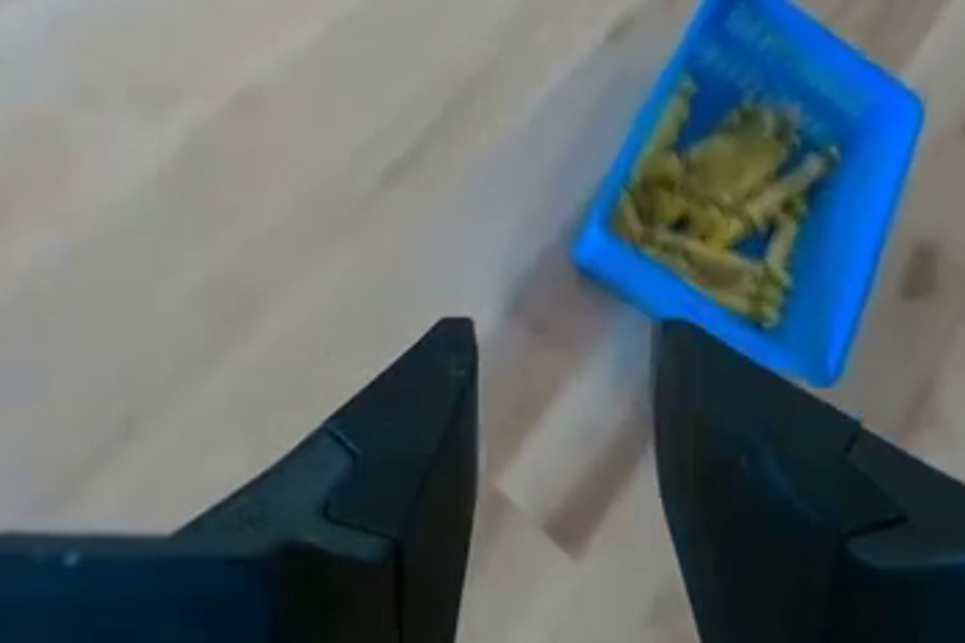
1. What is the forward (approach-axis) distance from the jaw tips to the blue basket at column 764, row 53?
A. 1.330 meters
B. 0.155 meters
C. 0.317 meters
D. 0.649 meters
C
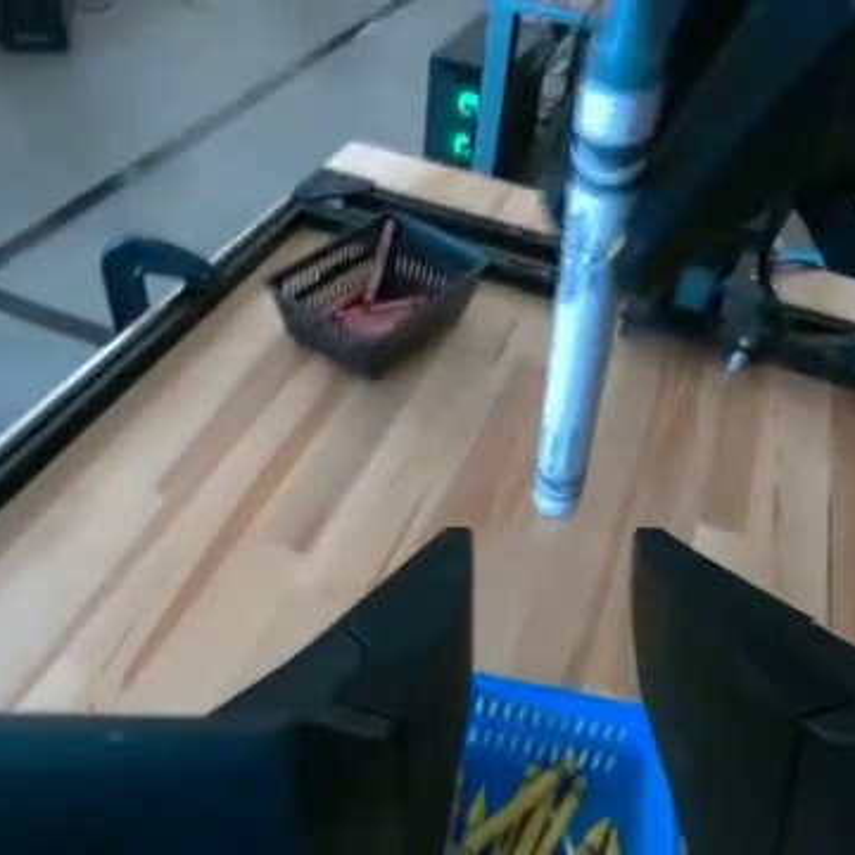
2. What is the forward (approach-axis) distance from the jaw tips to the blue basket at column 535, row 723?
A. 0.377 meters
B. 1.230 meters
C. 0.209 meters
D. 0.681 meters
C
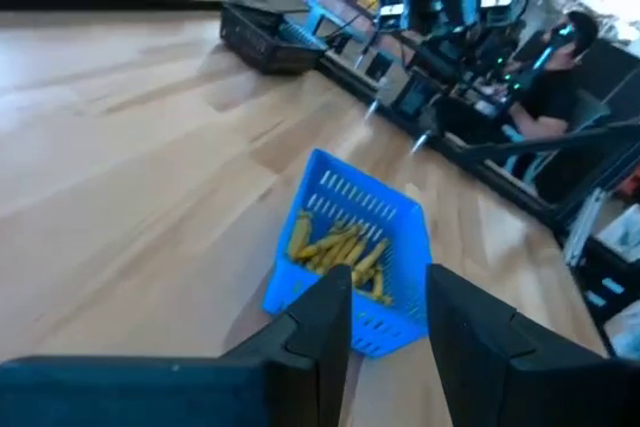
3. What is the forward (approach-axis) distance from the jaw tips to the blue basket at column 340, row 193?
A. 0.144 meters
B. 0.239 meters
B
